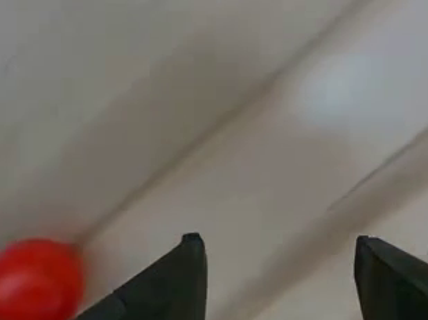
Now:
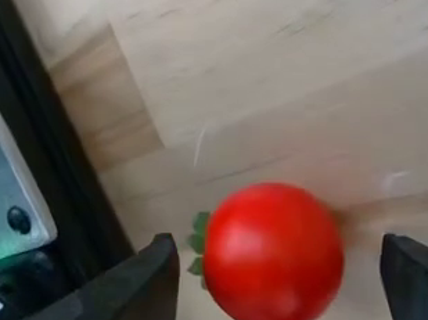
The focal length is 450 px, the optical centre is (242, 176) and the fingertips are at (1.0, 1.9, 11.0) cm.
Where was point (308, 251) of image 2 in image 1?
[58, 272]
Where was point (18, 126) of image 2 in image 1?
out of view
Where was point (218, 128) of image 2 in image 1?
out of view
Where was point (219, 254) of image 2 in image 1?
out of view
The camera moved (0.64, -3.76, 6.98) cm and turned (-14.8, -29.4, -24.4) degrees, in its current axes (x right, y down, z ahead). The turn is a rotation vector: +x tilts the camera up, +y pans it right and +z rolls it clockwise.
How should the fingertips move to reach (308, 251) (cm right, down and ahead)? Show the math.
In image 1: (58, 272)
Lens distortion: small
Without the rotation = (58, 272) rotated by (14.8, 29.4, 24.4) degrees = (297, 122)
Shift in y = 122 − 251 = -129 px
Pixels from centre = 122 − 176 = -54 px
Depth = (focal length × move down − pixels from centre × move ahead) / shift = (450 × (-3.76) − (-54) × 6.98) / (-129) = (-1692 − (-376.92)) / (-129) = -1315.08 / (-129) = 10.2 cm
Right of the camera = (x − centre x) × depth / focal length = (308 − 242) × 10.2 / 450 = 1.5 cm
Down from the camera = (y − centre y) × depth / focal length = (251 − 176) × 10.2 / 450 = 1.7 cm
From the fingertips = (right, down, depth) − fingertips = (1.5, 1.7, 10.2) − (1.0, 1.9, 11.0) = (0.5, -0.2, -0.8) cm
Between the fingers? yes
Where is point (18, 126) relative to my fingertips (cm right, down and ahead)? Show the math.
In image 1: out of view, so can't triangulate
Estimated depth ≈ 13.2 cm
Right of the camera = (x − centre x) × depth / focal length = (18 − 242) × 13.2 / 450 = -6.6 cm
Down from the camera = (y − centre y) × depth / focal length = (126 − 176) × 13.2 / 450 = -1.5 cm
From the fingertips = (right, down, depth) − fingertips = (-6.6, -1.5, 13.2) − (1.0, 1.9, 11.0) = (-7.6, -3.4, 2.2) cm
Between the fingers? no
